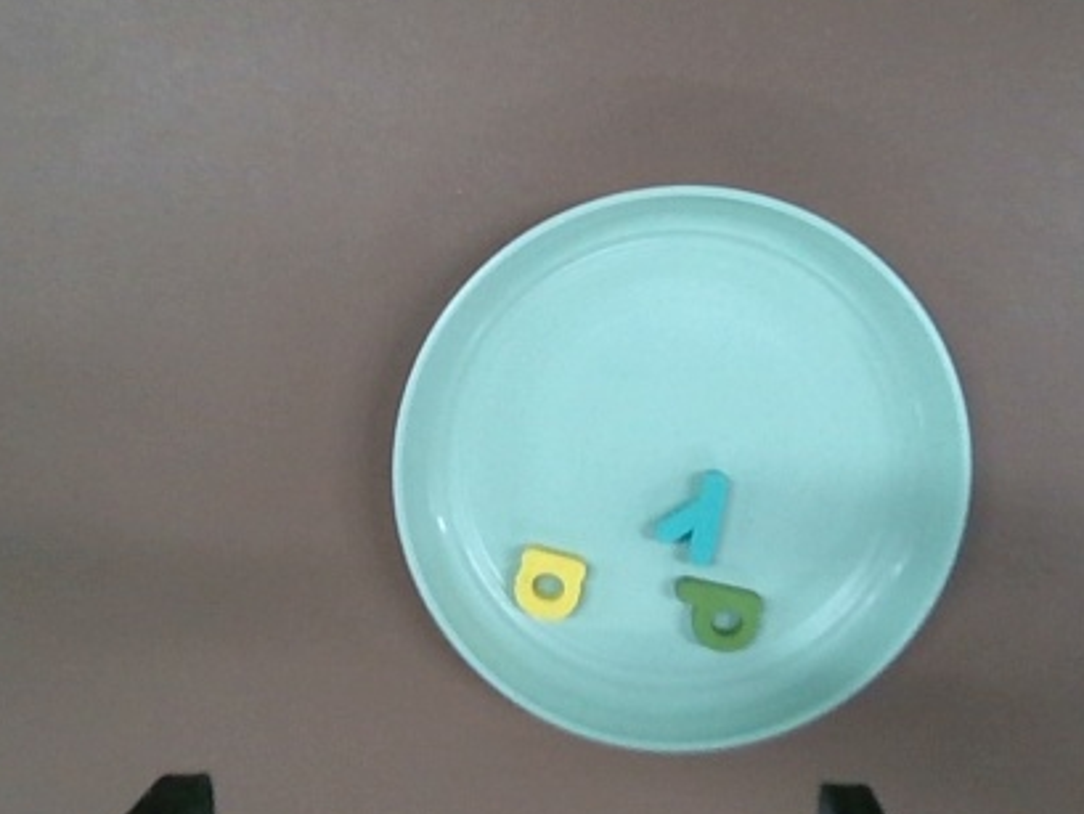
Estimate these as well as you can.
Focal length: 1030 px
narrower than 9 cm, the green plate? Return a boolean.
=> false
